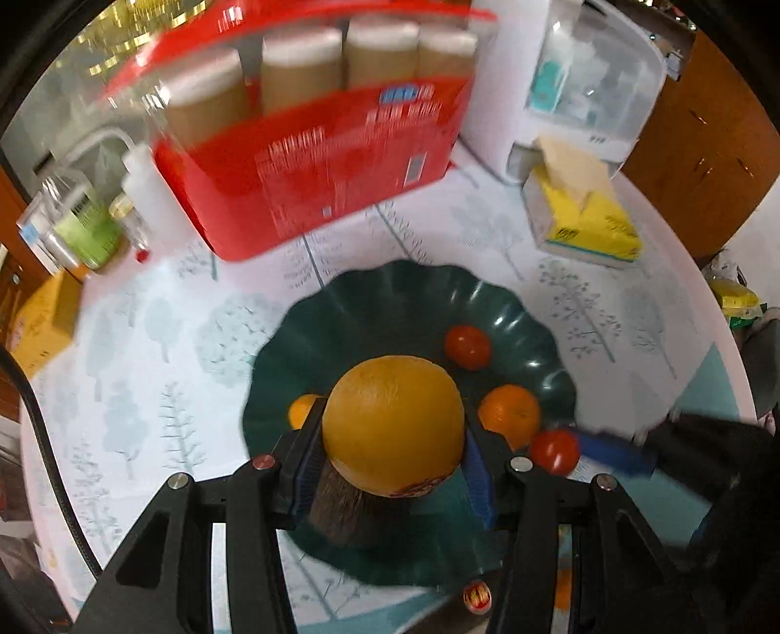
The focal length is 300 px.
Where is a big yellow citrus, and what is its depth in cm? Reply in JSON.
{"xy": [394, 430], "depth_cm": 8.5}
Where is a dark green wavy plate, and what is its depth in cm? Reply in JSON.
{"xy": [399, 307], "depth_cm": 23.7}
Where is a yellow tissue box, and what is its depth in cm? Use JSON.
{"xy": [599, 234], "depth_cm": 24.3}
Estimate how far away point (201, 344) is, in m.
0.23
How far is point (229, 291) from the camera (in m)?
0.25
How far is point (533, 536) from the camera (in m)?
0.05
